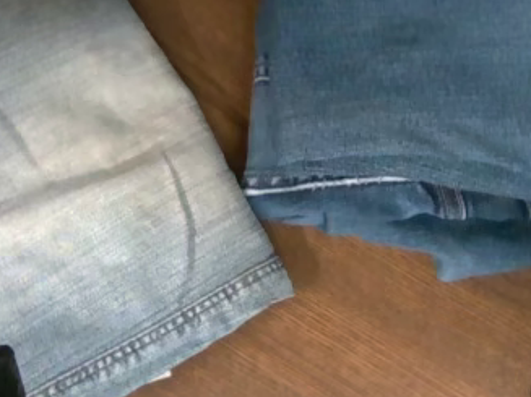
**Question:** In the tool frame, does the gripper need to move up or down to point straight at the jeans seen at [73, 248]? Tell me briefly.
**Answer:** Shift down.

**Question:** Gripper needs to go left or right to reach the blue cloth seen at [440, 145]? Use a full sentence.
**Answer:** From the hand's current position, the blue cloth seen at [440, 145] is to the right.

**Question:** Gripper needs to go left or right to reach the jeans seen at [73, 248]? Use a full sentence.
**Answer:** From the hand's current position, the jeans seen at [73, 248] is to the left.

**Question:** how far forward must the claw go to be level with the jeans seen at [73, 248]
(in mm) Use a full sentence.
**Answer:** The remaining forward travel before the fingers are even with the jeans seen at [73, 248] is 136mm.

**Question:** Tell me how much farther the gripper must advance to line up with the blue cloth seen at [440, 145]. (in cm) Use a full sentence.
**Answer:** Measured along the approach axis, the fingertips are short of the blue cloth seen at [440, 145] by 15cm.

